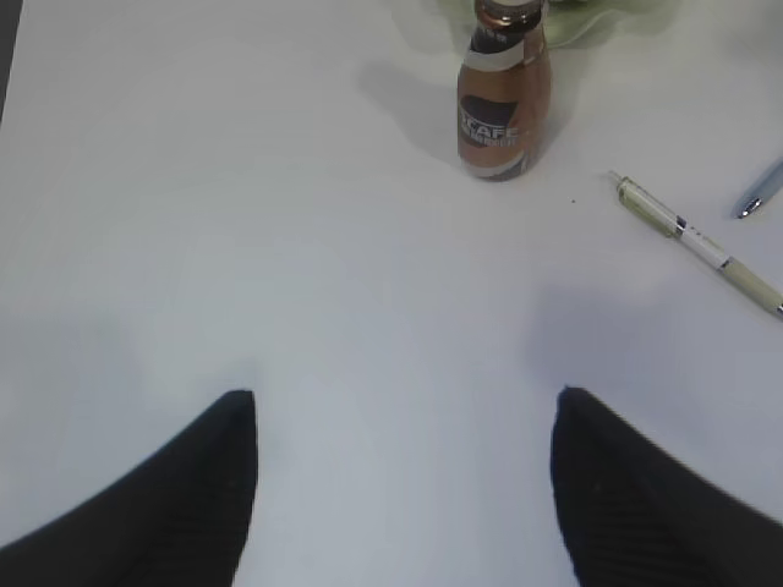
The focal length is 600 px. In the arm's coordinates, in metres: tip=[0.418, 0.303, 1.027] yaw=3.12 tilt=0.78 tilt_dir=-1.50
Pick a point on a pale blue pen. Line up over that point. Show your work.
Pale blue pen: at (756, 201)
Spot straight below the gripper: (436, 499)
Offset right in the image: about 0.212 m
Offset up in the image: about 0.184 m
Image right, in the arm's axes = (cos(yaw), sin(yaw)) = (cos(3.12), sin(3.12)) = (-1.000, 0.022)
Image up, in the arm's axes = (-sin(yaw), cos(yaw)) = (-0.022, -1.000)
Move = offset right * image right + offset up * image up = 0.212 * (-1.000, 0.022) + 0.184 * (-0.022, -1.000) = (-0.216, -0.179) m
Goal = tip + move = (0.418, 0.303) + (-0.216, -0.179) = (0.202, 0.124) m
Distance to move = sqrt((-0.216)^2 + (-0.179)^2) = 0.281 m
Lined up before moving (within 0.02 m)? 0.281 >= 0.02, so no
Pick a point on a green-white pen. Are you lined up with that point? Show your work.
Green-white pen: at (634, 196)
Spot straight below the gripper: (436, 499)
Offset right in the image: about 0.137 m
Offset up in the image: about 0.192 m
Image right, in the arm's axes = (cos(yaw), sin(yaw)) = (cos(3.12), sin(3.12)) = (-1.000, 0.022)
Image up, in the arm's axes = (-sin(yaw), cos(yaw)) = (-0.022, -1.000)
Move = offset right * image right + offset up * image up = 0.137 * (-1.000, 0.022) + 0.192 * (-0.022, -1.000) = (-0.141, -0.189) m
Goal = tip + move = (0.418, 0.303) + (-0.141, -0.189) = (0.277, 0.114) m
Distance to move = sqrt((-0.141)^2 + (-0.189)^2) = 0.236 m
Lined up (within 0.02 m)? 0.236 >= 0.02, so no
